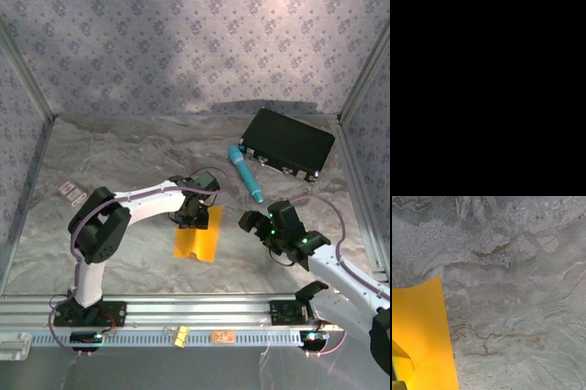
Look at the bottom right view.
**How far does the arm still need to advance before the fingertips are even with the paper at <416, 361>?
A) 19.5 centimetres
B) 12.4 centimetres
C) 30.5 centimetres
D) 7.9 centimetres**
B

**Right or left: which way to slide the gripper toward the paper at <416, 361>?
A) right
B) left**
B

